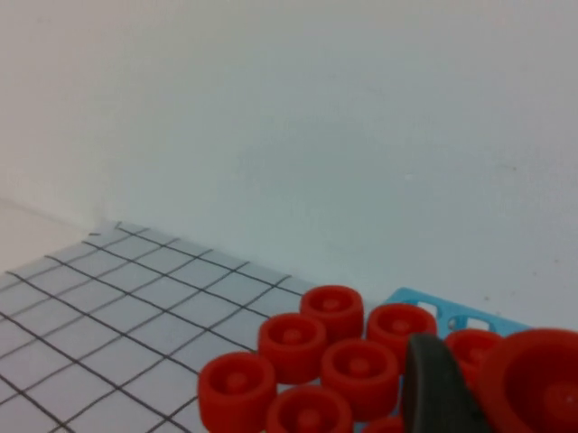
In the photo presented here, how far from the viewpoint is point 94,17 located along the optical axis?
481mm

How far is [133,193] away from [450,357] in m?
0.476

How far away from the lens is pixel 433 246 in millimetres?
361

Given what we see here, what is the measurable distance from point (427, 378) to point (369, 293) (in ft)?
1.057

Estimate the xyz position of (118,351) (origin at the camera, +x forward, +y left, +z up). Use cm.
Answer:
(38.3, 11.4, -8.9)

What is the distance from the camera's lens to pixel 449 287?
1.201 ft

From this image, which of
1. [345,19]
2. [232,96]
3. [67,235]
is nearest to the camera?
[345,19]

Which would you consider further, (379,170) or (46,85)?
(46,85)

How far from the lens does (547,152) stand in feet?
0.989

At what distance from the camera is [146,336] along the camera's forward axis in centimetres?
39.9

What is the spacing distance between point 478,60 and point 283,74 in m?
0.135

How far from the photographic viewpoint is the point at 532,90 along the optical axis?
295mm

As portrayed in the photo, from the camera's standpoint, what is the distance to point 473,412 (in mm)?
82

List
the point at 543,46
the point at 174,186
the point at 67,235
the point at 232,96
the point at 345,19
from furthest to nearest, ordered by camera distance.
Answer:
1. the point at 67,235
2. the point at 174,186
3. the point at 232,96
4. the point at 345,19
5. the point at 543,46

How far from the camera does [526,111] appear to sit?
0.300m

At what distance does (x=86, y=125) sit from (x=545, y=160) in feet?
1.374

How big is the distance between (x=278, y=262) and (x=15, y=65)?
0.354 m

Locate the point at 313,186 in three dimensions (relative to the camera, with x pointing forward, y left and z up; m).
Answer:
(0.403, -0.023, 0.028)

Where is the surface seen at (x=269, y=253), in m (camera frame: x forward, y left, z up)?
(0.471, 0.011, -0.025)

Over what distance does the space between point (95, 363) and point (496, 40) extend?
0.319 metres

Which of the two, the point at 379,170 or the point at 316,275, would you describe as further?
the point at 316,275

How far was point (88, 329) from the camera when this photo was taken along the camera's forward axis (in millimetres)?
409

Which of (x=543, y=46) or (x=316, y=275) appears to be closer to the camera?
(x=543, y=46)
